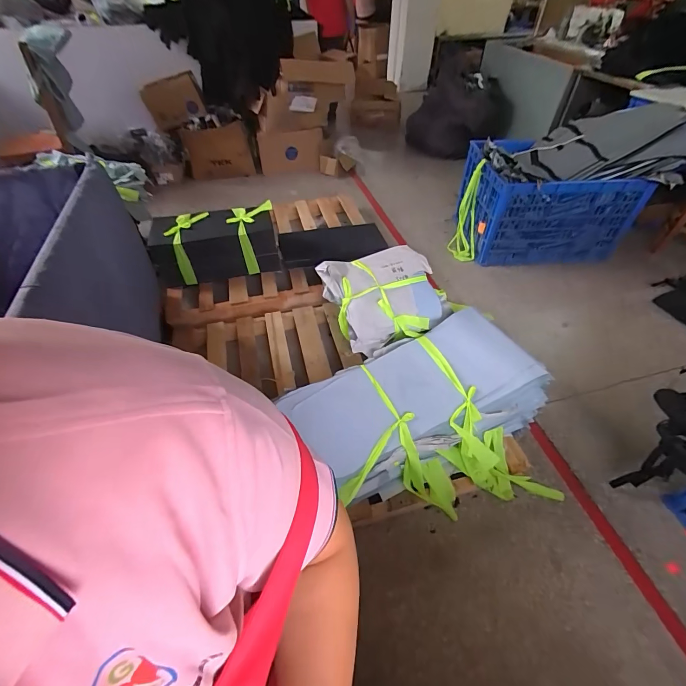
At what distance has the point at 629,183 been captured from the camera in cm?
175.8

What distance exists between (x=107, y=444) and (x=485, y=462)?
1.100 metres

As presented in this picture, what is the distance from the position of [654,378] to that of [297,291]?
64.06 inches

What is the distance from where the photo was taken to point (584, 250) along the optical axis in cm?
199.4

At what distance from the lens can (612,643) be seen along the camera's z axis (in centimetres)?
93.8

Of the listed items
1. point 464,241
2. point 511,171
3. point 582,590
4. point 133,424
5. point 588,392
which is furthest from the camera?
point 464,241

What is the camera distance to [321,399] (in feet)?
3.849

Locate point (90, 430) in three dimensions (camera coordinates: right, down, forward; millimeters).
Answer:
(-108, 37, 149)

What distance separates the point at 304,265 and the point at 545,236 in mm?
1350

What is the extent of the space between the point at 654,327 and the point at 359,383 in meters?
1.577

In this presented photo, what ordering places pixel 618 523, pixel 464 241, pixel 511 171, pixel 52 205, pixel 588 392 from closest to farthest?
pixel 618 523
pixel 52 205
pixel 588 392
pixel 511 171
pixel 464 241

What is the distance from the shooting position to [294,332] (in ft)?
5.389

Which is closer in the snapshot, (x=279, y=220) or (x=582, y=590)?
(x=582, y=590)

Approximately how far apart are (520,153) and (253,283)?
5.560ft

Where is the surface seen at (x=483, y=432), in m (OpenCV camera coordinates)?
(0.454, 0.287, 1.132)

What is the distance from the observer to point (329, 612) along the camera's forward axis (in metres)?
0.319

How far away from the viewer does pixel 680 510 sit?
113.4cm

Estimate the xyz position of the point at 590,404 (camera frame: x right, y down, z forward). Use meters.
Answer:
(1.010, 0.250, 1.433)

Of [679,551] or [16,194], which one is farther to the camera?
[16,194]

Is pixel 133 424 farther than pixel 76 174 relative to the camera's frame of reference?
No

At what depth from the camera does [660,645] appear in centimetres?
91.6

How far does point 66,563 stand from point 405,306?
128.1 centimetres

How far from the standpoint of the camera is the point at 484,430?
3.694 feet
